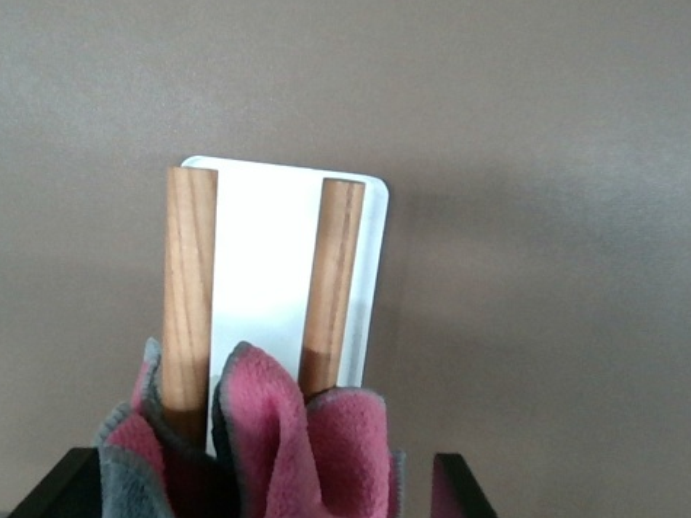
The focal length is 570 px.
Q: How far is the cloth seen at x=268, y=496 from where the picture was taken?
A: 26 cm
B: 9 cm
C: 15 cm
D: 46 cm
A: C
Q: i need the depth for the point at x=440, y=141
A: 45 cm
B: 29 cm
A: B
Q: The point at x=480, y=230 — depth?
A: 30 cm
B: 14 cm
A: A
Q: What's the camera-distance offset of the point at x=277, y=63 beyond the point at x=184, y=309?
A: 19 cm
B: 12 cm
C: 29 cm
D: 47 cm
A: B
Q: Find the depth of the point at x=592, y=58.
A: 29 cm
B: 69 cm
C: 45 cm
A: A
